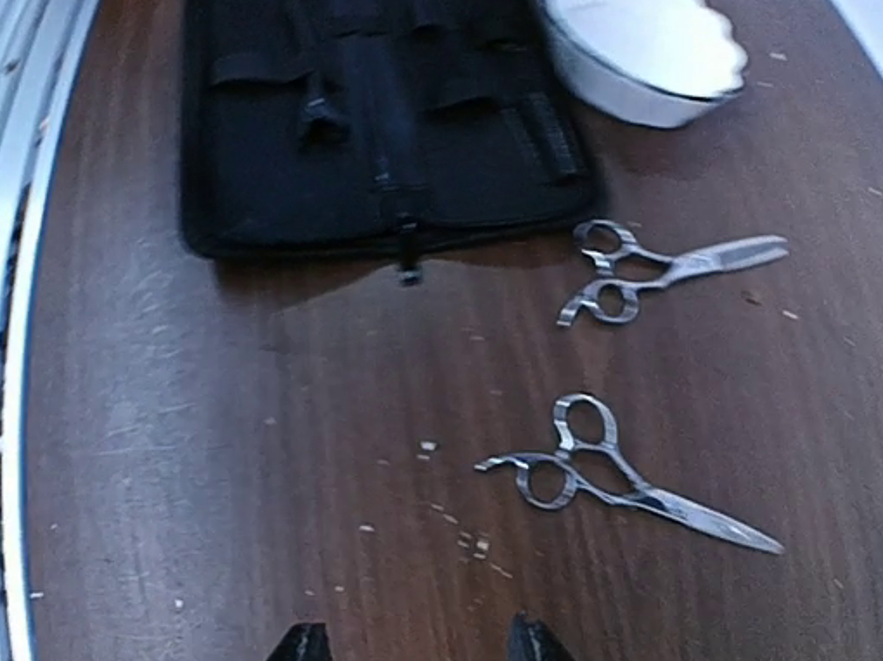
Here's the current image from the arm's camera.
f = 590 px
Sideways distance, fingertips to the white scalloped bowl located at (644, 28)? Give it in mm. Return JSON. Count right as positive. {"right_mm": 160}
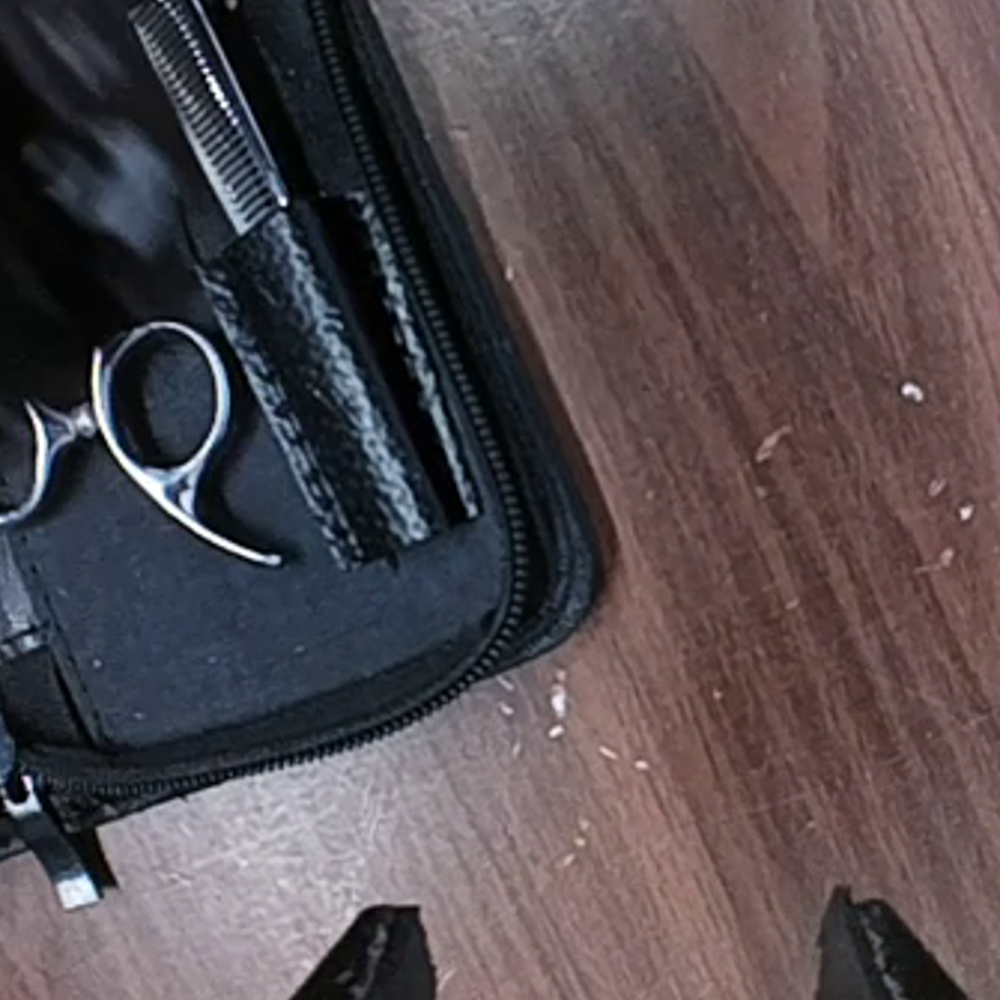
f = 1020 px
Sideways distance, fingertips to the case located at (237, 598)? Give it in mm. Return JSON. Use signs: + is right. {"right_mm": -60}
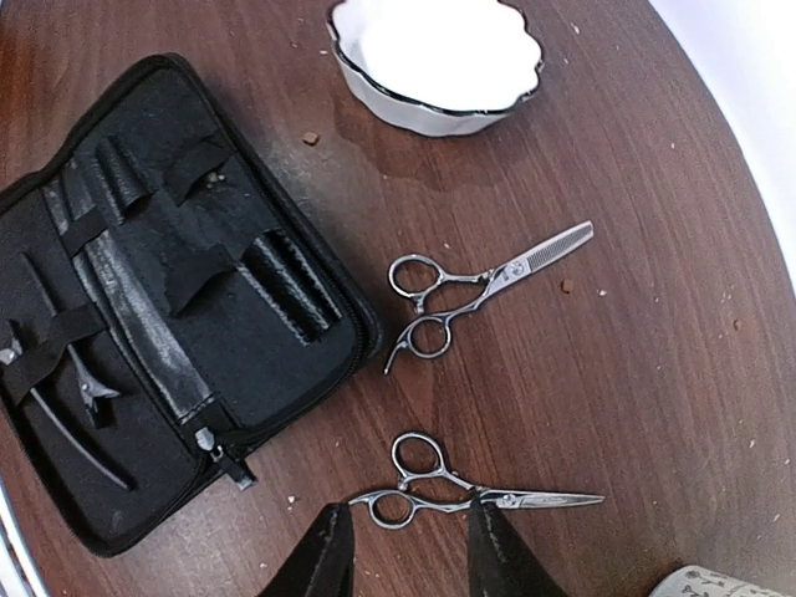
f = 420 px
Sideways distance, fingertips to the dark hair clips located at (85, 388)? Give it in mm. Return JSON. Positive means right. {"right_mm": -161}
